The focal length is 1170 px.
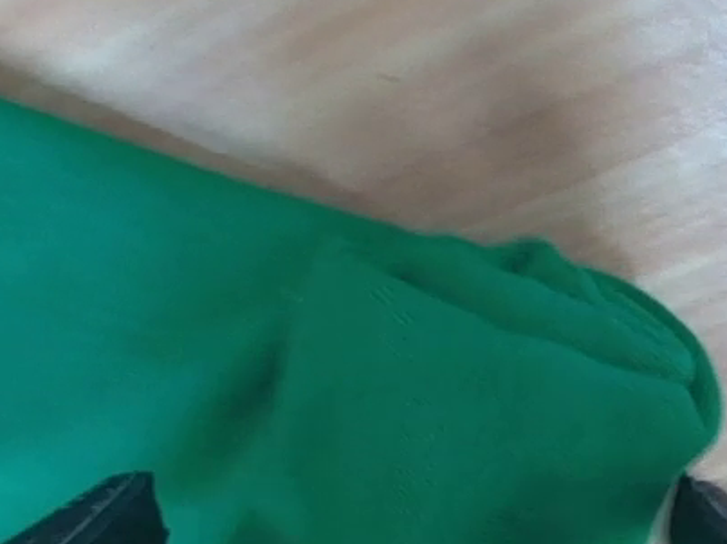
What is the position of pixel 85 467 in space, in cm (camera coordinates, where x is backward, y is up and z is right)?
(-18.6, -3.2, -4.4)

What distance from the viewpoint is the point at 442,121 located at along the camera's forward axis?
17.2 centimetres

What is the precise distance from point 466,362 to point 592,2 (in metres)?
0.054

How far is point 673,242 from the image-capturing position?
0.569 feet

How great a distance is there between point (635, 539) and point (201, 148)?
8.7 cm

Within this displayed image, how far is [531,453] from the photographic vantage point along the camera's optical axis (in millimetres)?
166

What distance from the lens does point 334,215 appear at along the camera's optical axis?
17.7 cm

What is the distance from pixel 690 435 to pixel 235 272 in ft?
0.235

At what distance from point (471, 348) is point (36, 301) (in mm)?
68

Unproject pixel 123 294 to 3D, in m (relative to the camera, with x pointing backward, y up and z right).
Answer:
(-0.180, -0.004, -0.036)

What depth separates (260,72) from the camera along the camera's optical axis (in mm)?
173

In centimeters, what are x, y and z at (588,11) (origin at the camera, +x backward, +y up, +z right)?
(-16.6, 3.6, 3.2)

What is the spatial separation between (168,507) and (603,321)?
7.4cm

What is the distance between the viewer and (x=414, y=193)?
0.176 m

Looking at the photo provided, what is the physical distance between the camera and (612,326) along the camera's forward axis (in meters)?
0.167

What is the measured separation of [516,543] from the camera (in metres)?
0.168

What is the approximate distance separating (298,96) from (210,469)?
0.059 m

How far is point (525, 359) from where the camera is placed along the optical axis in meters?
0.165
